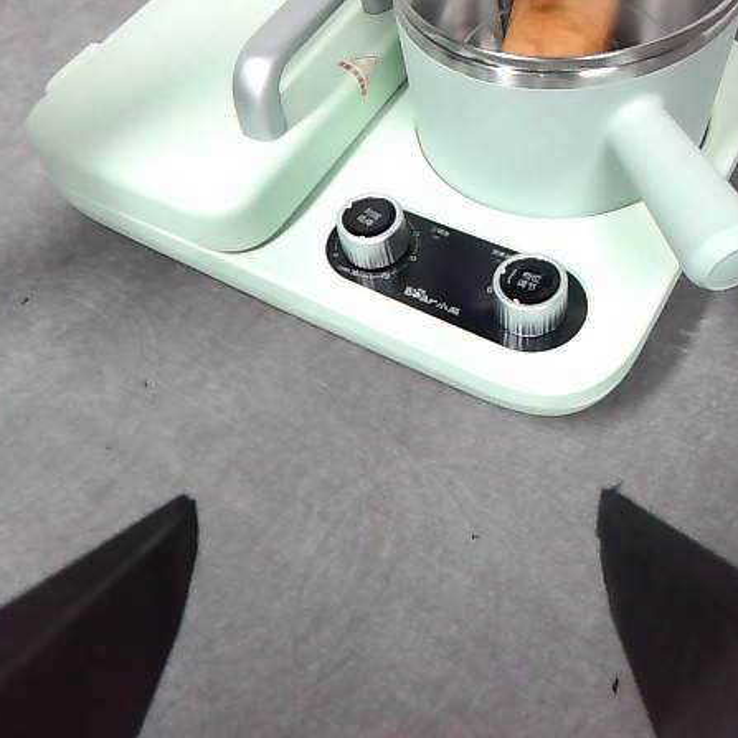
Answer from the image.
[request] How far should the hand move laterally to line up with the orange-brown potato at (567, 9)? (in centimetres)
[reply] right: 7.3 centimetres
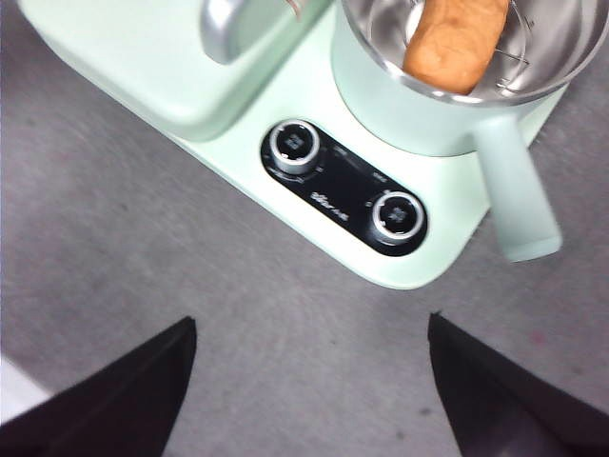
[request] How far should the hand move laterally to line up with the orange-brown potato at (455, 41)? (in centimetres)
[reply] right: 7.9 centimetres
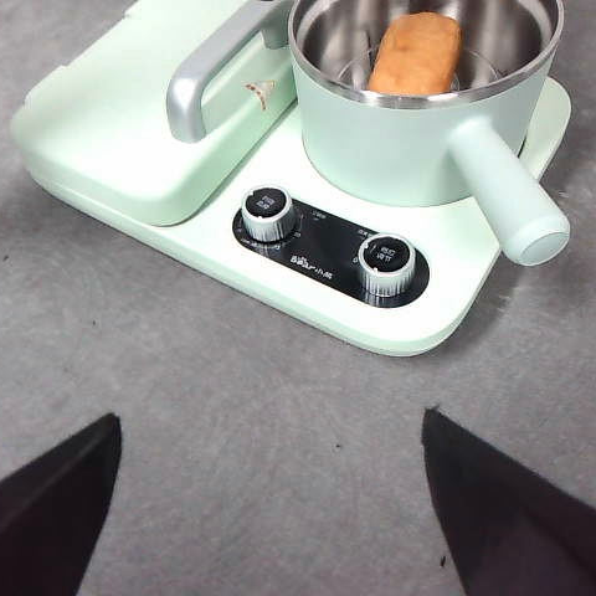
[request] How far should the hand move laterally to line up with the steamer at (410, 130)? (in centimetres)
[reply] right: 7.7 centimetres
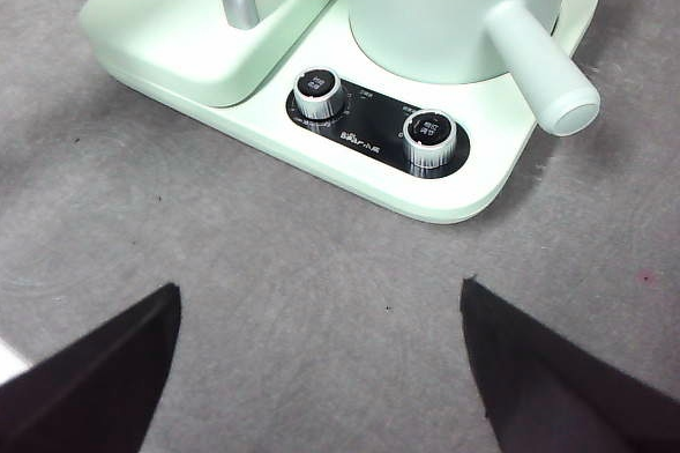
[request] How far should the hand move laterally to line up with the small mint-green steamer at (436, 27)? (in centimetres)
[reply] right: 7.2 centimetres
